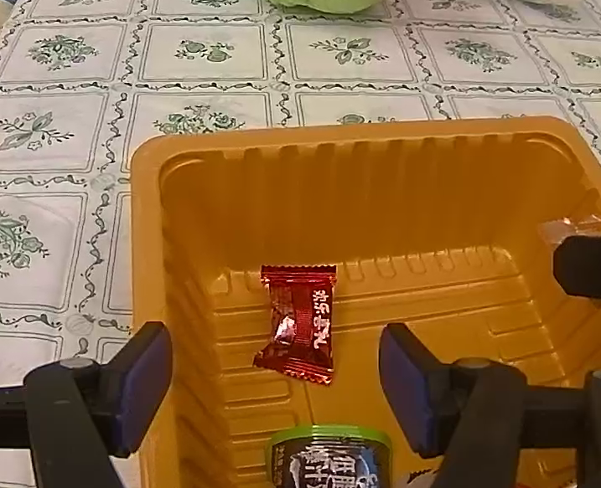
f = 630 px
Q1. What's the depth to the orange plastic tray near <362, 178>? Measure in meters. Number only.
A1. 0.28

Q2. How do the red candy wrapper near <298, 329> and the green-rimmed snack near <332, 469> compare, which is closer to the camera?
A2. green-rimmed snack

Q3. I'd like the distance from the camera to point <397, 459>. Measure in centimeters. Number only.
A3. 24

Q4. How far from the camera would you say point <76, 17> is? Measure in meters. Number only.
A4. 0.43

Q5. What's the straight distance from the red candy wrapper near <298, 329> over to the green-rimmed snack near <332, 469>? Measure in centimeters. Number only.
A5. 7

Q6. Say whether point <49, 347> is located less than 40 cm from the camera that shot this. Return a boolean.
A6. true

